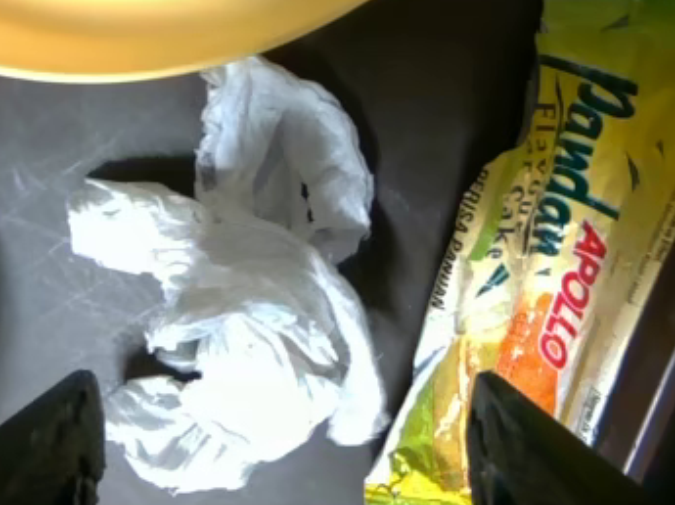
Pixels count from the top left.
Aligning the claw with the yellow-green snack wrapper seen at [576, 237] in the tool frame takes 6 cm to the right and 1 cm up.
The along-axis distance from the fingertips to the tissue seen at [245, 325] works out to 3 cm.
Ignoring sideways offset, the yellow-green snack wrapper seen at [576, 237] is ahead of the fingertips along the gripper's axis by 4 cm.
